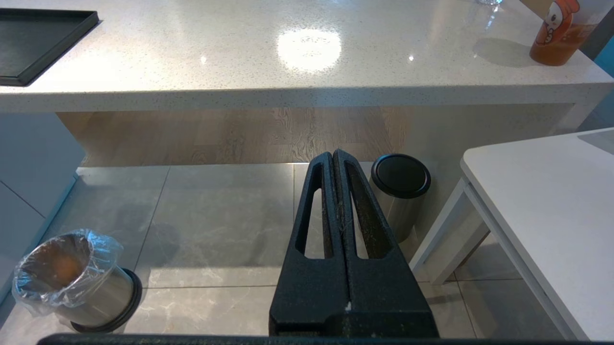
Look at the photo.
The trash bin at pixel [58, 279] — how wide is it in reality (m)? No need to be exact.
0.24 metres.
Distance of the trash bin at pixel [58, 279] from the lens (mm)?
930 millimetres.
